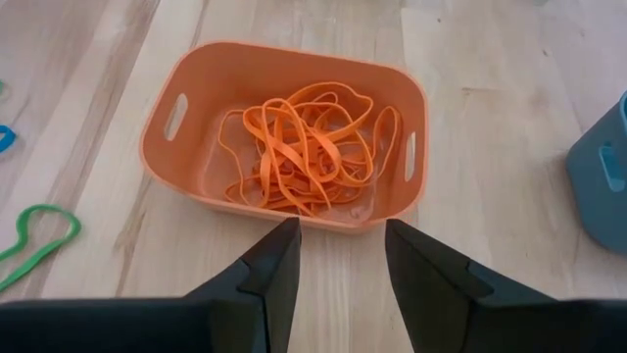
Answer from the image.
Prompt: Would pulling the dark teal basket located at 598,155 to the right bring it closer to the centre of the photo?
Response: No.

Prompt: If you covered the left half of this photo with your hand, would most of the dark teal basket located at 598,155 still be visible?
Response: Yes.

